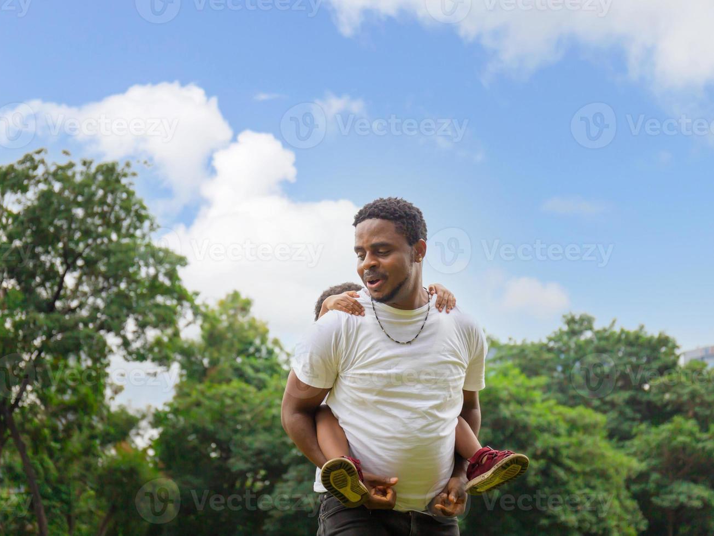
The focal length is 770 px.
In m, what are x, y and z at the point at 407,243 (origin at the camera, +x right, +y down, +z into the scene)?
(0.21, -0.10, 3.15)

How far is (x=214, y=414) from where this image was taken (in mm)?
22061

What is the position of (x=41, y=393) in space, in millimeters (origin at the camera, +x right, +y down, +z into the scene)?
(-8160, 3241, 19866)

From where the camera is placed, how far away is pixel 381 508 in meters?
2.89

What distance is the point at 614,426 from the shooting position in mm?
27759

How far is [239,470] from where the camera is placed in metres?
21.4

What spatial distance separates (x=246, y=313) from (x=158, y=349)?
11.4 metres

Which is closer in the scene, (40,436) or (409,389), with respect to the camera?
(409,389)

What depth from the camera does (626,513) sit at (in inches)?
875

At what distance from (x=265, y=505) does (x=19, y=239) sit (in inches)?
376

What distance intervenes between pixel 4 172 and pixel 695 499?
22.0m

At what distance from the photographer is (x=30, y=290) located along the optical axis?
2028cm

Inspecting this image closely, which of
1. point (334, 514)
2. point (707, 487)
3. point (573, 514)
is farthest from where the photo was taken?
point (707, 487)

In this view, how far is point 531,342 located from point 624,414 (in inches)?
175

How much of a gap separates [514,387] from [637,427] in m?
7.49

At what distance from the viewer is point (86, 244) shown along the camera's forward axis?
2081cm

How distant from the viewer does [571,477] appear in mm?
20622

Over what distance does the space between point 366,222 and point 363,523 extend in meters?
1.17

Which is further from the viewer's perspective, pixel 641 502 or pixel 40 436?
pixel 641 502

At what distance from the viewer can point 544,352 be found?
3030 centimetres

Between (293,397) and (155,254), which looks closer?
(293,397)

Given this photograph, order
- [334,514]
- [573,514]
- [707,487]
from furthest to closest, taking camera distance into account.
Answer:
[707,487] → [573,514] → [334,514]

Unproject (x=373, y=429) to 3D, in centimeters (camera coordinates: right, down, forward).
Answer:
(6, 61, 294)
